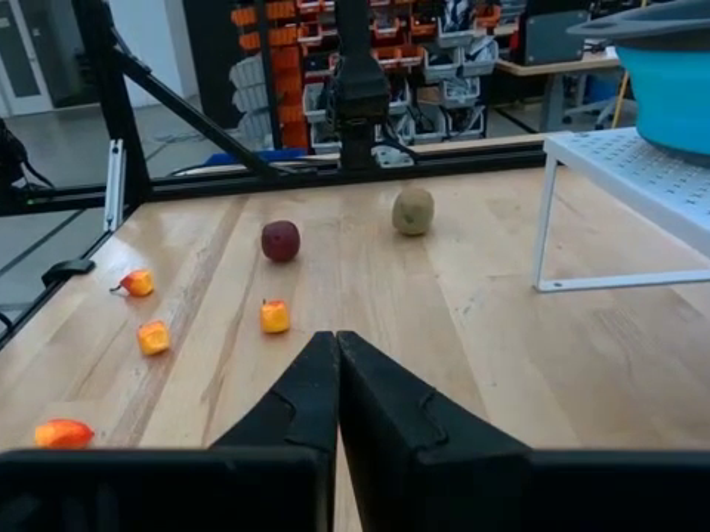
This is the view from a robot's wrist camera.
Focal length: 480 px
**Quick check: width of the dark red ball? Tell me briefly.**
Looks like 41 mm.

**How far do you reckon the brown-green oval fruit at 413,207 is from the dark red ball at 278,234? Tell me briefly.**
Close to 157 mm.

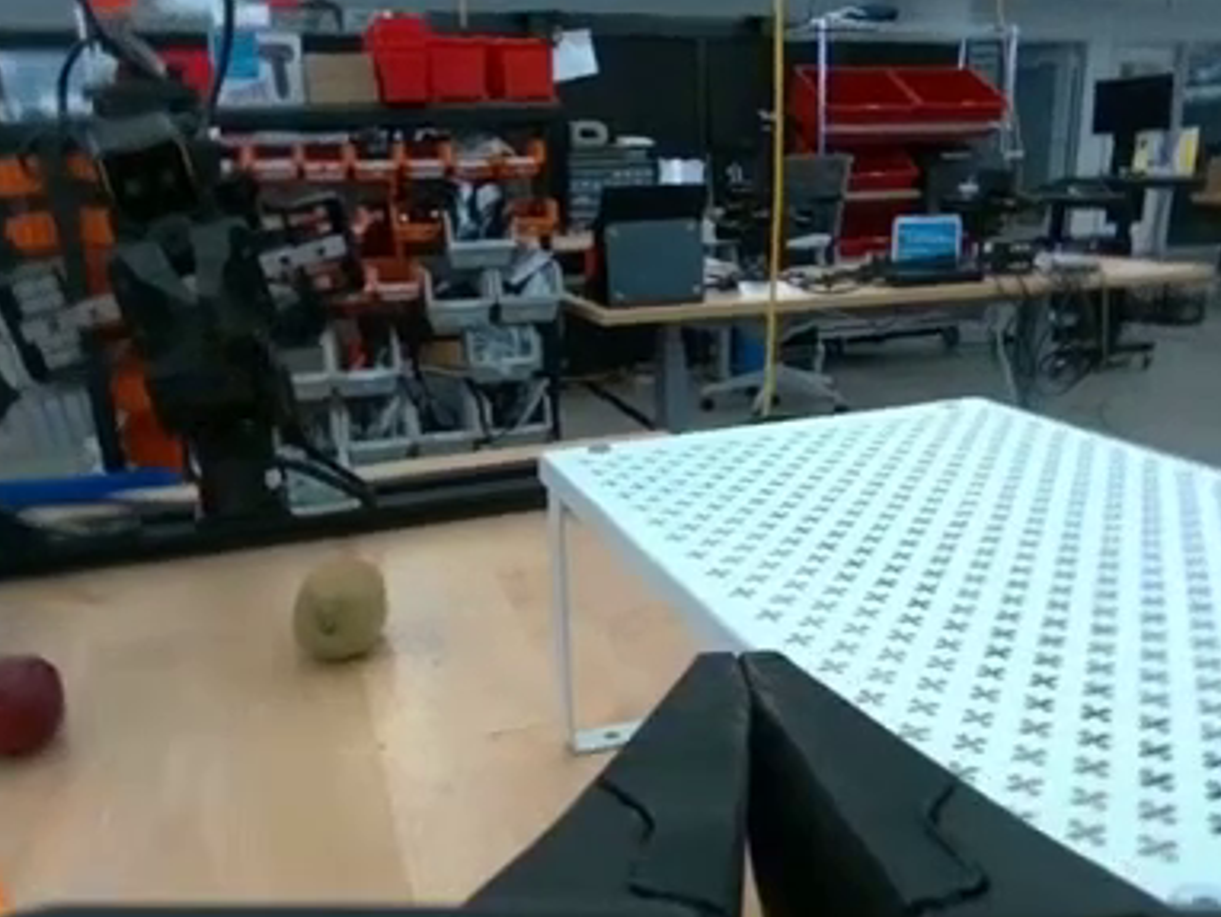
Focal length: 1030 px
**Quick check: width of the kiwi? Tell me briefly.**
Looks like 47 mm.

**How far do you reckon the kiwi at 343,595 is from the dark red ball at 7,704? Tell me briefly.**
Close to 160 mm.

